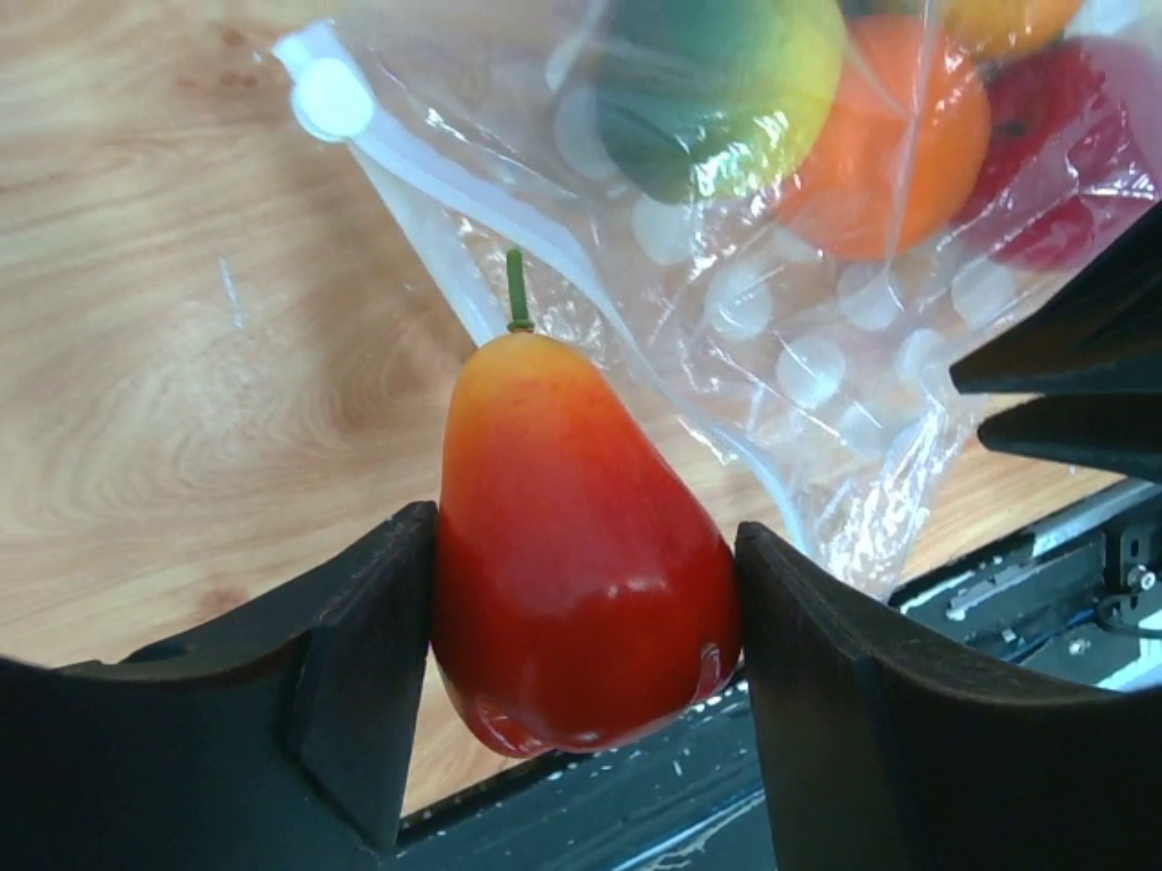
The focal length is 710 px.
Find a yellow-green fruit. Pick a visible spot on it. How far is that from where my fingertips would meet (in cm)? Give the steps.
Where the fingertips would meet: at (588, 530), depth ≈ 14.9 cm
Yellow-green fruit: at (723, 100), depth ≈ 20.7 cm
Forward = object depth − fingertip depth = 20.7 − 14.9 = 5.8 cm
Right of the fingertips ≈ 3.9 cm
Down from the fingertips ≈ -11.9 cm
Distance = √(forward² + right² + down²) = √(5.8² + 3.9² + (-11.9)²) = 13.8 cm
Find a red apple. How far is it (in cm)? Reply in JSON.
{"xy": [1072, 173], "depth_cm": 23.9}
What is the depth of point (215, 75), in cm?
20.3
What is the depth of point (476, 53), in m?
0.224
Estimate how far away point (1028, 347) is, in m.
0.196
